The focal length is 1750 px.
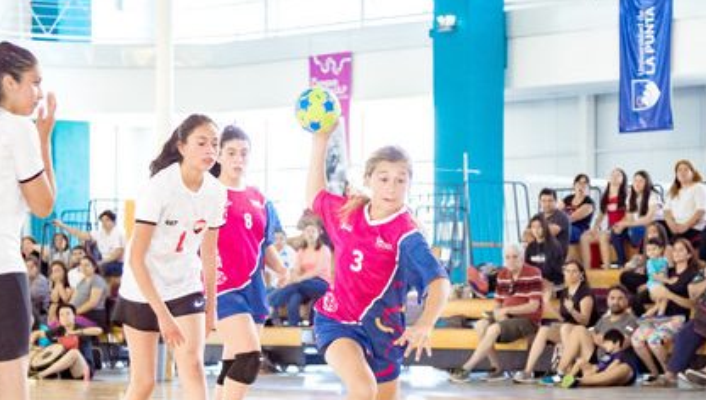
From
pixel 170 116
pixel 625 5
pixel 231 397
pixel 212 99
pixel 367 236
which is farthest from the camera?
pixel 212 99

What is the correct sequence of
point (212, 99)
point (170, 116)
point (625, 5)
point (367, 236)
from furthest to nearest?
point (212, 99)
point (625, 5)
point (170, 116)
point (367, 236)

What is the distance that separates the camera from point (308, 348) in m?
19.1

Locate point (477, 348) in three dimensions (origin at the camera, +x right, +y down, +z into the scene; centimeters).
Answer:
(126, 150, 1771)

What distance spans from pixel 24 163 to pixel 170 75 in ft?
35.8

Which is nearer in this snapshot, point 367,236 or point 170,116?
point 367,236

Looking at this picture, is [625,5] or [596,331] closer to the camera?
[596,331]

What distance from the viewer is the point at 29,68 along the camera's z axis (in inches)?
243

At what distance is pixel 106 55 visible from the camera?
30040 mm

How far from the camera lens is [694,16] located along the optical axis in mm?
22675

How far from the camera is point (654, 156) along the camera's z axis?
95.8 feet

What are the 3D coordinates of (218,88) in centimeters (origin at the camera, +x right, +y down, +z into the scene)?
(-224, -185, 2901)

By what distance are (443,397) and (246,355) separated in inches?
252

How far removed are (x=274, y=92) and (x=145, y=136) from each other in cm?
895

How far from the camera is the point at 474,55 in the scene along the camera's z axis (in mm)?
24064

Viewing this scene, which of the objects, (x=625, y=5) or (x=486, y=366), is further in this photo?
(x=625, y=5)

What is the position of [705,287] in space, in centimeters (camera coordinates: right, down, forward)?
(320, 79, 1604)

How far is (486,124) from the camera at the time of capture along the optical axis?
23950 mm

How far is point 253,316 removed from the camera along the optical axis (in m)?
9.01

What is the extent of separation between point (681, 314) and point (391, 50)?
11.0 m

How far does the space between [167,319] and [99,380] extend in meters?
10.6

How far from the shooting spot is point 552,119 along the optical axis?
30.6 meters

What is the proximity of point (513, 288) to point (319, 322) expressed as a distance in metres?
10.4
